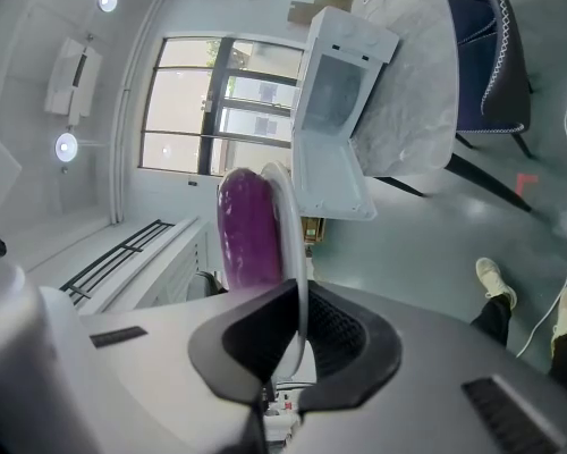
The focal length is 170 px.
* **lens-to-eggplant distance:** 12cm
